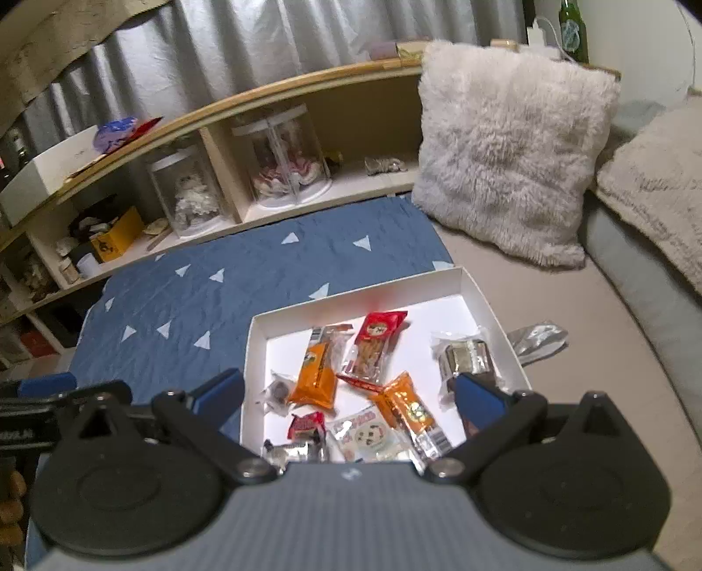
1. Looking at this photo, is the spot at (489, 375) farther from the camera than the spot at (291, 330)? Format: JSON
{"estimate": false}
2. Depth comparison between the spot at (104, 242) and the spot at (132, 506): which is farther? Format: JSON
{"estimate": "spot at (104, 242)"}
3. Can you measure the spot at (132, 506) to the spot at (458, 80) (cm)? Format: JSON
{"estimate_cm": 63.0}
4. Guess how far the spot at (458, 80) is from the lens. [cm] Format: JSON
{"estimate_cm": 45.5}
